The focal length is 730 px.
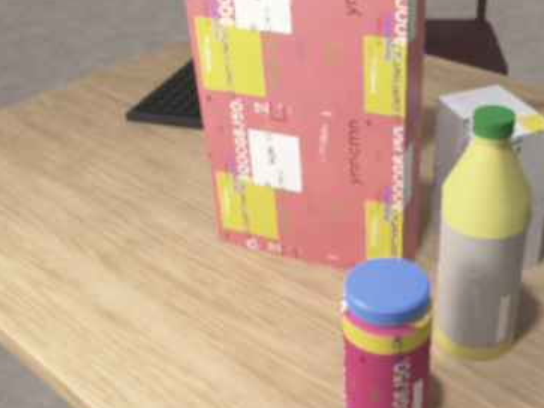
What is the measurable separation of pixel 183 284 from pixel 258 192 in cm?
11.4

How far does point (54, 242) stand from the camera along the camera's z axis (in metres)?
0.788

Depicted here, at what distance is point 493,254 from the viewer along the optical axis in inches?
20.94

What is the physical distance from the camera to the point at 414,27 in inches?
22.32

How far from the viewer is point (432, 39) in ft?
6.728

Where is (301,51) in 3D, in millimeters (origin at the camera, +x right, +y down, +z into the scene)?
(25, -126, 599)

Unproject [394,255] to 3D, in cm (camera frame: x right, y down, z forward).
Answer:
(11.4, 4.8, 67.0)

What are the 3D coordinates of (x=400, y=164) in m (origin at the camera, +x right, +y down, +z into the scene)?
(0.110, -0.034, 0.614)

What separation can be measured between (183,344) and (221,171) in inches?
6.70

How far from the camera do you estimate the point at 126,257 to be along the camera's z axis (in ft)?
2.479

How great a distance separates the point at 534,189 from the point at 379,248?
15.0 centimetres

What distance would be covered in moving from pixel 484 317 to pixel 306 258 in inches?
8.23

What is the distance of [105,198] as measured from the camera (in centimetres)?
85.4

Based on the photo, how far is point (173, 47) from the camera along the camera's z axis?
1247mm

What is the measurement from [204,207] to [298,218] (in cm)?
16.0

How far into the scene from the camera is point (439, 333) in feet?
1.995

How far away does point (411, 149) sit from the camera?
0.629 metres
